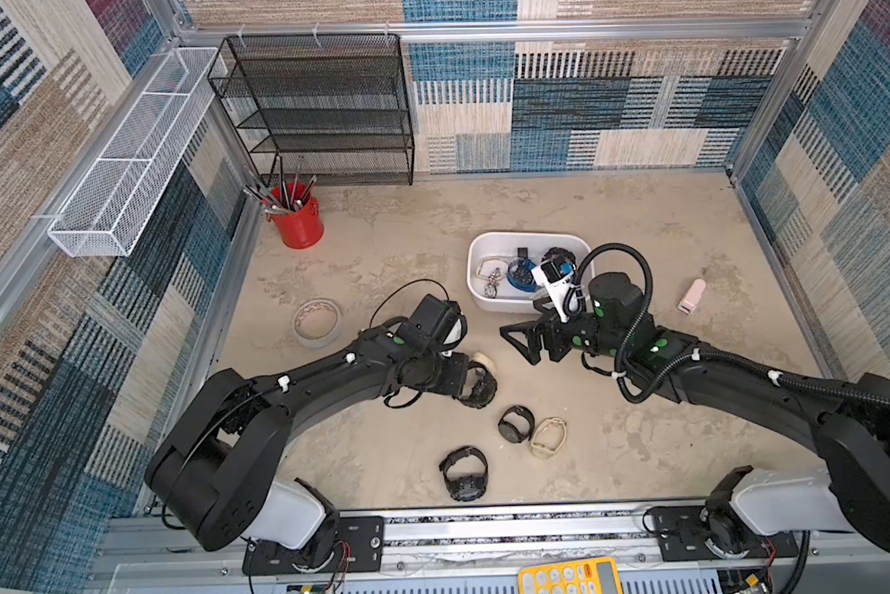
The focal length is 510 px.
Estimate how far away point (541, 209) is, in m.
1.169
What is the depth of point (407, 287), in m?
0.892
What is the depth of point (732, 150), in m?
1.224
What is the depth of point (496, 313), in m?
0.998
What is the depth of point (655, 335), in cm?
68.9
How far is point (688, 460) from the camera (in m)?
0.828
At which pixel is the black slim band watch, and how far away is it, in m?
(517, 424), 0.856 m
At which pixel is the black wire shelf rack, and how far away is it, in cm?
(352, 121), 115.5 cm
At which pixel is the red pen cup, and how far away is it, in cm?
(301, 227), 109.6 cm
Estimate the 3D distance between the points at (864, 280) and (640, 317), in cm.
51.4
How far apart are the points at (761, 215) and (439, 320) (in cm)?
87.8
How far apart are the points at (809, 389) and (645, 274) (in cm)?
22.2
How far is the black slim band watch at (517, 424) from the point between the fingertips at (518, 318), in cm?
18.6
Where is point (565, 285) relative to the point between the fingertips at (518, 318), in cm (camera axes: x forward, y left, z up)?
-9.2, -6.1, 6.4
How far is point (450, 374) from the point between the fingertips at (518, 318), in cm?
14.2
